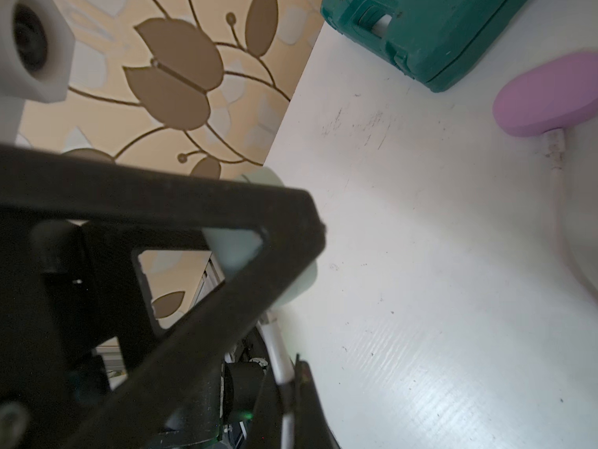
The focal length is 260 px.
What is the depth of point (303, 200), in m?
0.076
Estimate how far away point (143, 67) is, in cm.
40.5
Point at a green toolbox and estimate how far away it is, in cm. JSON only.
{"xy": [438, 35], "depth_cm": 21.7}
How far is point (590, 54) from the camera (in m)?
0.176
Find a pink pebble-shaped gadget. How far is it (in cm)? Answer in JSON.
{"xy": [553, 97], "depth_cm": 17.6}
